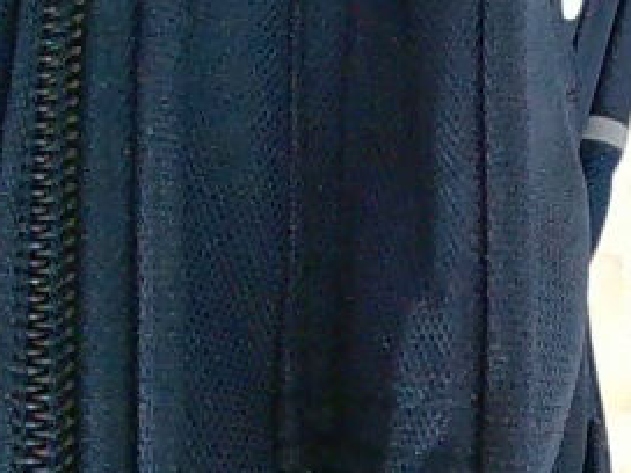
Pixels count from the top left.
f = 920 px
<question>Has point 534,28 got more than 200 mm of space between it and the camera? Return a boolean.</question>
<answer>False</answer>
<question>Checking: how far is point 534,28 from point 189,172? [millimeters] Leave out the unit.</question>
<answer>36</answer>
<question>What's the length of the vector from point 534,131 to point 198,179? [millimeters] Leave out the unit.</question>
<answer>34</answer>
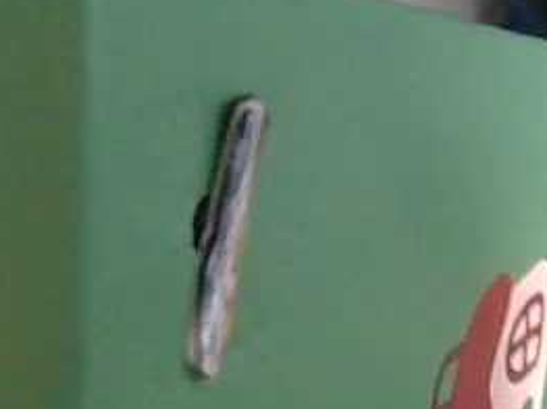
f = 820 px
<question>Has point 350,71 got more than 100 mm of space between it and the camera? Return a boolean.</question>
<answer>False</answer>
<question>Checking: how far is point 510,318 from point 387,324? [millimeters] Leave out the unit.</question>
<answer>28</answer>
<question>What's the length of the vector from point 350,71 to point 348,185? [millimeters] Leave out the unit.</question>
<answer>9</answer>
